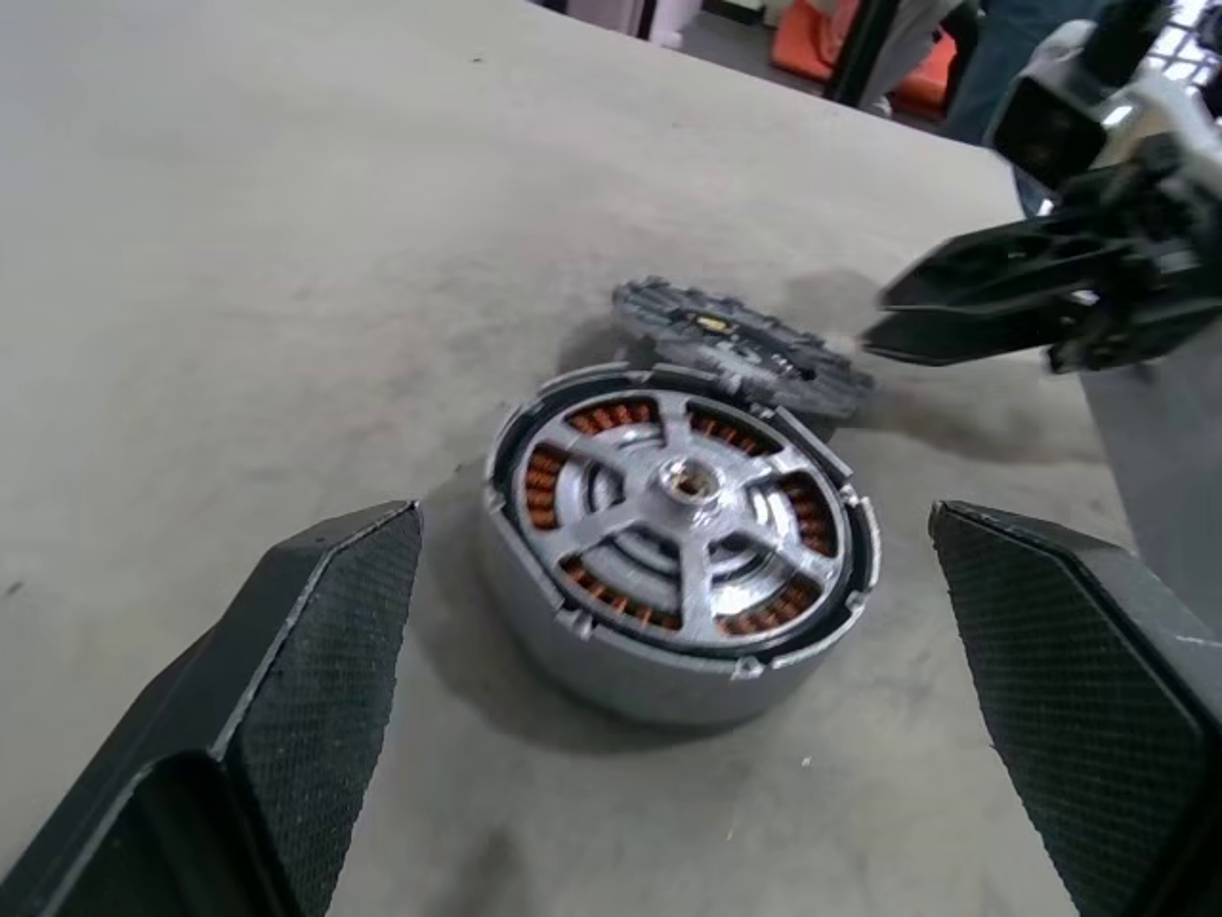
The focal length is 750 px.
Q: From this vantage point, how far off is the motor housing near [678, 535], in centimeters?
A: 16.2
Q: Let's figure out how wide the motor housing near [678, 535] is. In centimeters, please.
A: 8.7
